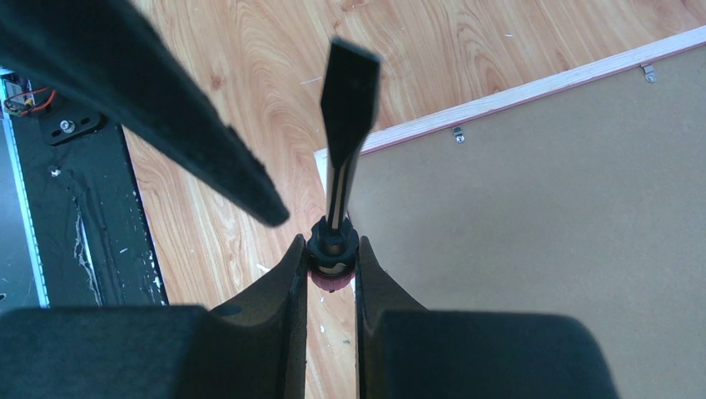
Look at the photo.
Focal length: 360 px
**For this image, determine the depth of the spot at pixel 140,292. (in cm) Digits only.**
35.6

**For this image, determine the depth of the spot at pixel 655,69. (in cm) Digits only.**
31.7

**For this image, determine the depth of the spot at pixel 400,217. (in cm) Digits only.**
32.6

